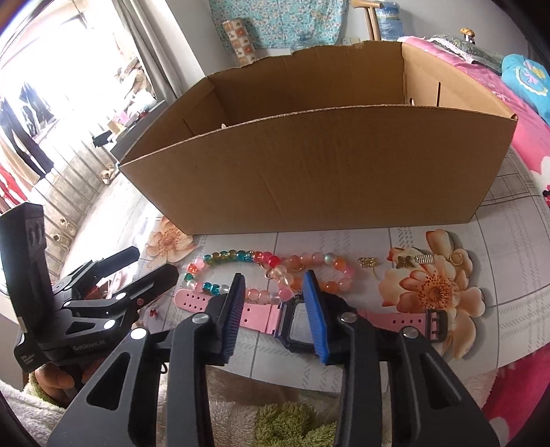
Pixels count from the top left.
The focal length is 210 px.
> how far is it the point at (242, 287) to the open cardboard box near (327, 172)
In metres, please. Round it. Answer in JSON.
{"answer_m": 0.08}
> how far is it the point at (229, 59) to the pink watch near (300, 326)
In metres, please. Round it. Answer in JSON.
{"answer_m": 2.31}
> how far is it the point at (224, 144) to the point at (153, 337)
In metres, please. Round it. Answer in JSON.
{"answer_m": 0.10}
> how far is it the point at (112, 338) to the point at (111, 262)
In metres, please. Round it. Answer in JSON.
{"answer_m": 0.14}
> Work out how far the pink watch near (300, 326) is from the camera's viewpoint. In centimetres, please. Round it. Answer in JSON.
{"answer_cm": 13}
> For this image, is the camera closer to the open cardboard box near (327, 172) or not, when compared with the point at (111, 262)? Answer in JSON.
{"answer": true}
